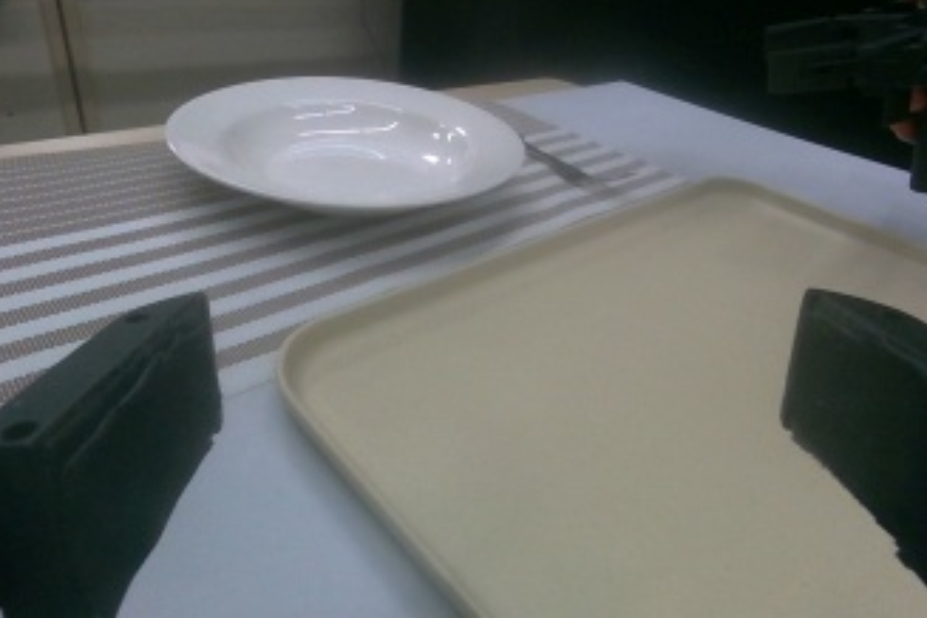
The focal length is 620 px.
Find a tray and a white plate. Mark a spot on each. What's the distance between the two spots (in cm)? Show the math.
Tray: at (537, 398), depth ≈ 24.0 cm
White plate: at (327, 143), depth ≈ 42.7 cm
Offset in the image plane ≈ 18.2 cm
Depth offset = 42.7 - 24.0 = 18.7 cm
Distance = sqrt(offset in the image plane^2 + depth offset^2) = sqrt(18.2^2 + 18.7^2) = 26.1 cm
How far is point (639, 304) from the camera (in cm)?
30.4
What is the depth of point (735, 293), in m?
0.33
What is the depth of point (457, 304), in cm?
28.6
